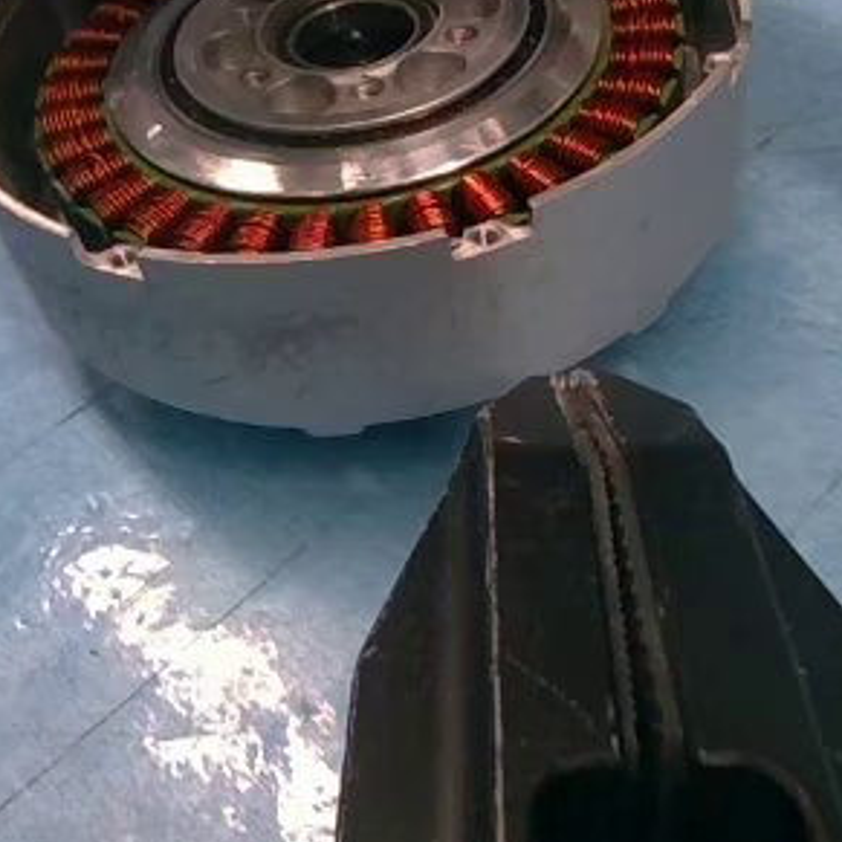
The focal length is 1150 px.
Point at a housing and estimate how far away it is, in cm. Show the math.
Location: (368, 154)
Edge pixels: (25, 273), (745, 3)
Span in pixels = √((745 - 25)² + (273 - 3)²) = 769 px
Actual span ≈ 8.5 cm
Distance = focal length × actual span / span in pixels = 1150 × 8.5 / 769 = 12.7 cm
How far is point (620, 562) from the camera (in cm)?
7.1
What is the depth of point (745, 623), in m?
0.07
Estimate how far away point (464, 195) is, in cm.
12.2
